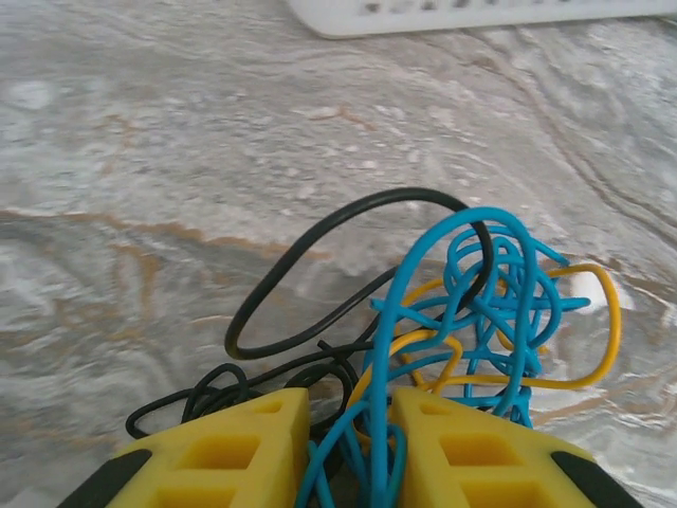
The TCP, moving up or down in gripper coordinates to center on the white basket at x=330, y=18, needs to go 0.083 m up.
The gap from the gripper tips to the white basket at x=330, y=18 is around 0.114 m.
